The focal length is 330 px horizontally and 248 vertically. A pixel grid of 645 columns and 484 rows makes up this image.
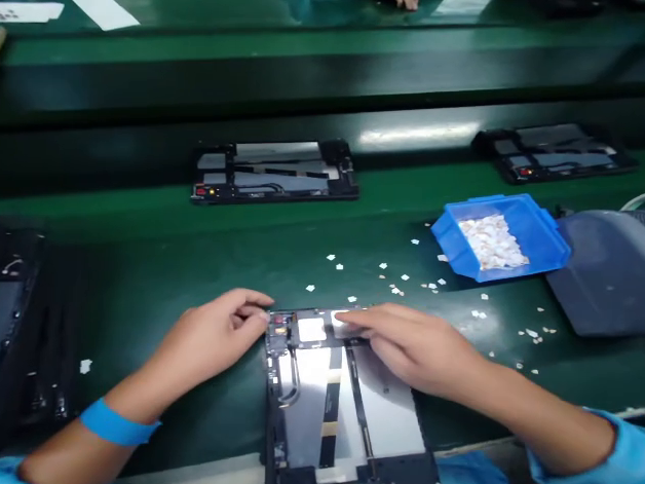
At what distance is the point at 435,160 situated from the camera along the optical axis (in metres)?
0.576

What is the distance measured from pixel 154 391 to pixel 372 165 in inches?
19.58

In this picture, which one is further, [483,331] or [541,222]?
[541,222]

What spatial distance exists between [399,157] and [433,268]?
0.264 m

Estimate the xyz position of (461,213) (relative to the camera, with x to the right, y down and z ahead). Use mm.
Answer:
(191, -48, 466)

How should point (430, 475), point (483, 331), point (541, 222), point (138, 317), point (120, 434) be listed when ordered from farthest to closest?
1. point (541, 222)
2. point (483, 331)
3. point (138, 317)
4. point (430, 475)
5. point (120, 434)

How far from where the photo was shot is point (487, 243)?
1.529 feet

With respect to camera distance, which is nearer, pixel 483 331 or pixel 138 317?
pixel 138 317

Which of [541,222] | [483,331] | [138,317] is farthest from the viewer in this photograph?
[541,222]

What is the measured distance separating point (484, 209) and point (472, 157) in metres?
0.144

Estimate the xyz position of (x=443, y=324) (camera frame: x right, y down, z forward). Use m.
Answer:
(0.104, 0.094, 0.272)

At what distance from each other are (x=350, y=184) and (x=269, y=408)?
406 millimetres

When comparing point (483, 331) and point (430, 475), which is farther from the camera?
point (483, 331)

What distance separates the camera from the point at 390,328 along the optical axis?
267 millimetres

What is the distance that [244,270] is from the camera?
0.411 metres

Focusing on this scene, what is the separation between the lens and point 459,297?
0.424 m

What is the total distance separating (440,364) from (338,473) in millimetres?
175

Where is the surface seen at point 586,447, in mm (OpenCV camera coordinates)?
(205, 209, 229)

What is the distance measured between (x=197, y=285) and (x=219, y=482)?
0.268 meters

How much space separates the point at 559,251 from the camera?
0.415 meters

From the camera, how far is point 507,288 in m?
0.441

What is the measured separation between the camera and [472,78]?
2.853ft

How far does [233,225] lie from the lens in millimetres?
452
